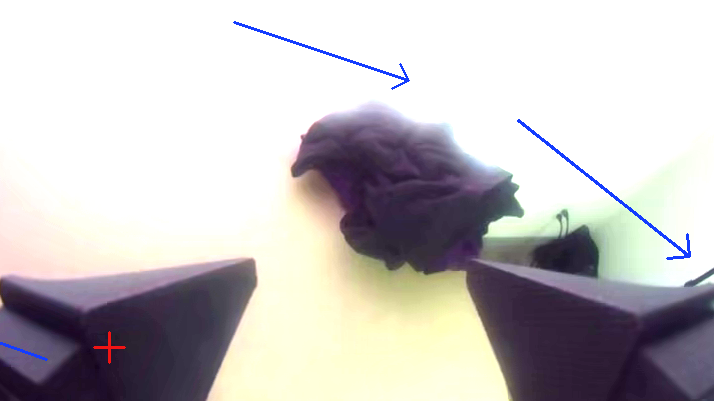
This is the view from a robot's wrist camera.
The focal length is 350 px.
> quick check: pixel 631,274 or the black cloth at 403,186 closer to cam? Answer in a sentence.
The black cloth at 403,186 is closer.
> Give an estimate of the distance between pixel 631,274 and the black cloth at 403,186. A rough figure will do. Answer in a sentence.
My estimate is 158 centimetres.
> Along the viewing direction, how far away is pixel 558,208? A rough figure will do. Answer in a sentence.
Its depth is about 123 centimetres.
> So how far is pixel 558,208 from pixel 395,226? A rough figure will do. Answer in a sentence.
The distance is about 115 centimetres.
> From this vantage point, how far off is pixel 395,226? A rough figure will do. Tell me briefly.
38 centimetres, roughly.
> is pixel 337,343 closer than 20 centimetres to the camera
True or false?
false
